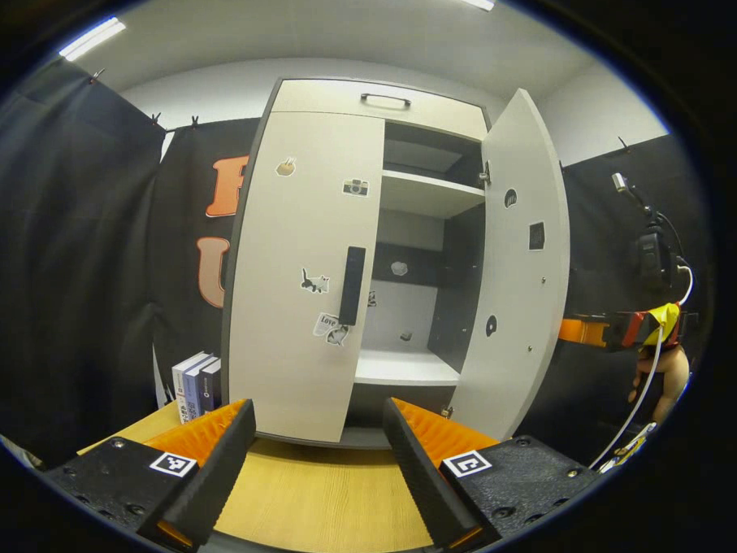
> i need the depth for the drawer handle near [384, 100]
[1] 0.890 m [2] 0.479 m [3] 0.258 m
[2] 0.479 m
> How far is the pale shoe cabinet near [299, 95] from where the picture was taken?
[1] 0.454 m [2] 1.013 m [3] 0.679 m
[1] 0.454 m
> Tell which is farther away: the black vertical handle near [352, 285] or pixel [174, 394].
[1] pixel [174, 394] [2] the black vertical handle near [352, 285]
[1] pixel [174, 394]
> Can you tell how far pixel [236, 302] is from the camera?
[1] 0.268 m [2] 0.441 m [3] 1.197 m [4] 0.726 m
[2] 0.441 m
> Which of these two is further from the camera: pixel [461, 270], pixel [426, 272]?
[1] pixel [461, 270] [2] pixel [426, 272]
[2] pixel [426, 272]
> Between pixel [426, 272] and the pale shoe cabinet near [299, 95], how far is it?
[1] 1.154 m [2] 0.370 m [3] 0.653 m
[3] 0.653 m
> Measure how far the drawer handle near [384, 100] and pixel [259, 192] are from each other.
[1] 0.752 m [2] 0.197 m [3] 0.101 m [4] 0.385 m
[4] 0.385 m
